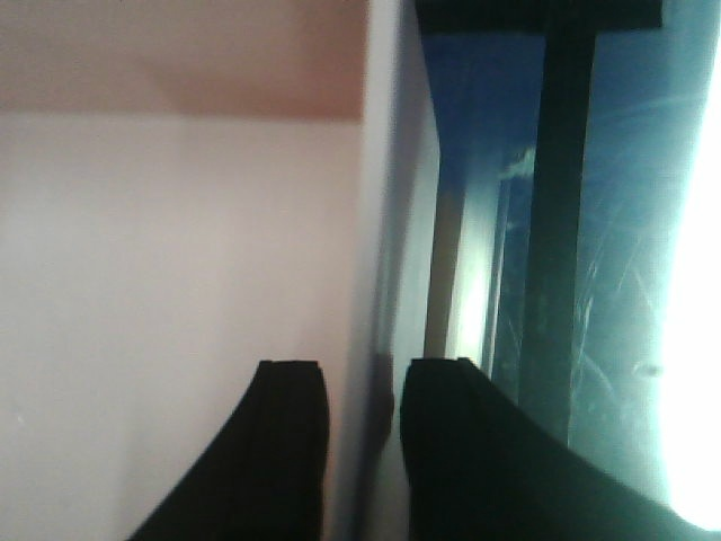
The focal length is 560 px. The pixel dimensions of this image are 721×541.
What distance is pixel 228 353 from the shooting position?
0.190 metres

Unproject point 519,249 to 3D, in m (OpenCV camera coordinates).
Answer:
(0.056, -0.001, 0.196)

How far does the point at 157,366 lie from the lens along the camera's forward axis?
194mm

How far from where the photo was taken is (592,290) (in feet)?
0.617

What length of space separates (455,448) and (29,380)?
0.603 ft

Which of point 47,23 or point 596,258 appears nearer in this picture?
point 47,23

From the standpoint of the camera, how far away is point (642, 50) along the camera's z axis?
0.667 feet

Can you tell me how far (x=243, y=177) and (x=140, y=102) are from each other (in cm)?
4.4

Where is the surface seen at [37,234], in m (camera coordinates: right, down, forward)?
(-0.119, -0.006, 0.207)

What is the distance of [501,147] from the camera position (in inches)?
8.13

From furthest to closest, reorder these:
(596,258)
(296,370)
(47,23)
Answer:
(596,258) > (47,23) > (296,370)

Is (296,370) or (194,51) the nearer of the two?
(296,370)

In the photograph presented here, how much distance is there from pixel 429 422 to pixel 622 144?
15.3cm

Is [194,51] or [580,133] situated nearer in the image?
[194,51]

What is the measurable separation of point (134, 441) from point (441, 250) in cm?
12.6

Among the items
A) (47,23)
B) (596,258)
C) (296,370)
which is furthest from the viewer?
(596,258)

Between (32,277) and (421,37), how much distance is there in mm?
183

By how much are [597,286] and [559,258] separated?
0.050 feet

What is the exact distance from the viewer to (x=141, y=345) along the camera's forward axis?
196 mm

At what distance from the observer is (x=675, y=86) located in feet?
0.646

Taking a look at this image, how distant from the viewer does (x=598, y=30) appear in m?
0.209

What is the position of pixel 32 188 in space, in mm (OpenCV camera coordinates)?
(-123, -24, 210)

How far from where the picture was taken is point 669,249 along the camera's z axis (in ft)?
0.606
